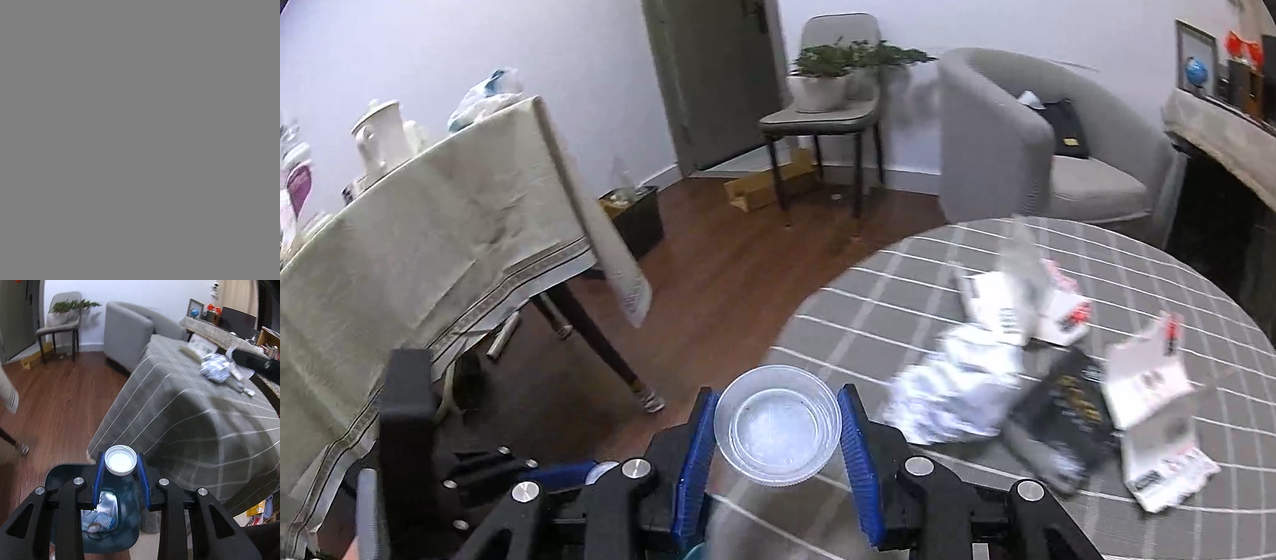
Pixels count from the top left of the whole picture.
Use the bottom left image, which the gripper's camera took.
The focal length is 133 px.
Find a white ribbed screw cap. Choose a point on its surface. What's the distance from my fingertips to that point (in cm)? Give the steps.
Where the fingertips would meet: at (120, 457), depth ≈ 13.1 cm
White ribbed screw cap: at (120, 459), depth ≈ 12.1 cm
Ahead = object depth - fingertip depth = 12.1 - 13.1 = -1.0 cm
Right of the fingertips ≈ 0.0 cm
Down from the fingertips ≈ 0.0 cm
Straight-line distance = √(ahead² + right² + down²) = √((-1.0)² + 0.0² + 0.0²) = 1.0 cm
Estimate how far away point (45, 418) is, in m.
0.73
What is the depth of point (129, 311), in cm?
69.5
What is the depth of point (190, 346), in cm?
25.2
